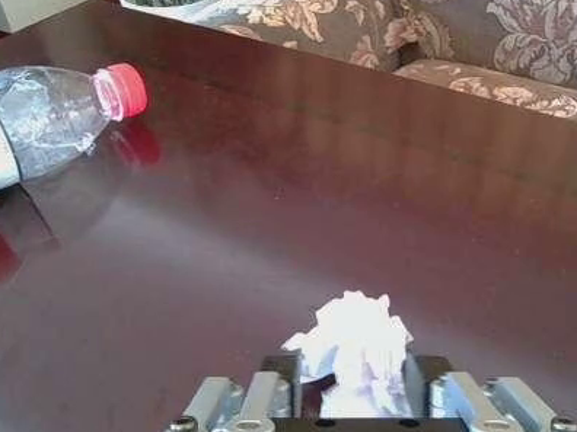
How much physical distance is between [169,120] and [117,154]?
0.150ft

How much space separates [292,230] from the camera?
11.84 inches

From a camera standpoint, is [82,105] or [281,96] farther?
[281,96]

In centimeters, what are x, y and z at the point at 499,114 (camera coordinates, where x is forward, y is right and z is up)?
(37.0, 13.9, 6.7)

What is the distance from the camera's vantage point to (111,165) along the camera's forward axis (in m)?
0.357

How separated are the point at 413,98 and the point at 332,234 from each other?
0.480ft

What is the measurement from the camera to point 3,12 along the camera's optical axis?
2.278 m

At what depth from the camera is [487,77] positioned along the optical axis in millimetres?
1193

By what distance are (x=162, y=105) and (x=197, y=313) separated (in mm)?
193

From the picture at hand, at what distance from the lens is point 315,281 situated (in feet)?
0.896

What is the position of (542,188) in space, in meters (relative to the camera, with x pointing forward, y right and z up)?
(0.310, 0.142, 0.016)

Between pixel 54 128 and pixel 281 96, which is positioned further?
pixel 281 96

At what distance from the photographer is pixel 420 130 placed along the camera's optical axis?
36.1 cm

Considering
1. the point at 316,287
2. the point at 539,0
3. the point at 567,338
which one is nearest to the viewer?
the point at 567,338

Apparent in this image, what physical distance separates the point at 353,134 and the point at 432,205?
8.2 centimetres

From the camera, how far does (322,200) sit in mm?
317

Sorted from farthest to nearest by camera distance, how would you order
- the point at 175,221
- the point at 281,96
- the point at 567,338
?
the point at 281,96
the point at 175,221
the point at 567,338

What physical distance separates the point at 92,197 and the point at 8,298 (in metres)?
0.077

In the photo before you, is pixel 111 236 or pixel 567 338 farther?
pixel 111 236

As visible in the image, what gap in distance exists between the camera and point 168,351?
0.817 ft

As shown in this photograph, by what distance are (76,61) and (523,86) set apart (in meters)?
0.963

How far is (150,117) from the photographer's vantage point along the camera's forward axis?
1.296 ft

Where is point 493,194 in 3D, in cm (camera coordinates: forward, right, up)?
(31.0, 11.4, 1.2)
